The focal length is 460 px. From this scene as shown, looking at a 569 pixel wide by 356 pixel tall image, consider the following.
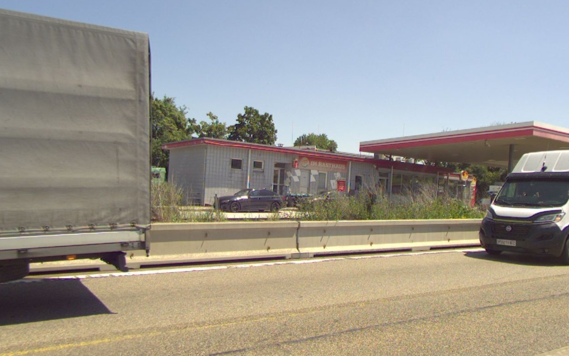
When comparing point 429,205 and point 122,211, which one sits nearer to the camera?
point 122,211

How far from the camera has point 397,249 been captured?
38.5 ft

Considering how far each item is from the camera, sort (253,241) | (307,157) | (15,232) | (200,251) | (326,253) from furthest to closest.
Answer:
1. (307,157)
2. (326,253)
3. (253,241)
4. (200,251)
5. (15,232)

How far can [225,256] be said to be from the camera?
947 centimetres

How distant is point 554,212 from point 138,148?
10.0 meters

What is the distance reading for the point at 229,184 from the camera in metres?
32.4

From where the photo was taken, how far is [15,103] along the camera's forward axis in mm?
4637

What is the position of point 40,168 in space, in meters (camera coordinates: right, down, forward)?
(-2.65, -0.10, 4.81)

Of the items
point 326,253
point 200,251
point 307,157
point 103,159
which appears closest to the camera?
point 103,159

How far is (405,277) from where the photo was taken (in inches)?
318

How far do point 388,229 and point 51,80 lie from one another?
9223 millimetres

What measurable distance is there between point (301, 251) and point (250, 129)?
167ft

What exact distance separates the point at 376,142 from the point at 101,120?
1371 inches

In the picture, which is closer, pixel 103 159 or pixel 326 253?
pixel 103 159

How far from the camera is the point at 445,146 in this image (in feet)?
124

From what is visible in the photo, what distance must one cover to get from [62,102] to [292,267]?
5134 millimetres

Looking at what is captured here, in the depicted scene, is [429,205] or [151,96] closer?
[151,96]

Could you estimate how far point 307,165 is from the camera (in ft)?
120

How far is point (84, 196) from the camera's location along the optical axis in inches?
198

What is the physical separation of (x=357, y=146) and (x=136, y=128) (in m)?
36.0

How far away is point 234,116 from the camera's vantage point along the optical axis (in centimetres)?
6136

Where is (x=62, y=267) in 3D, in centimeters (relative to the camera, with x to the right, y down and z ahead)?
(-286, 111, 567)

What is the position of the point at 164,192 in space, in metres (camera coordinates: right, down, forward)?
(-1.49, 0.18, 5.56)
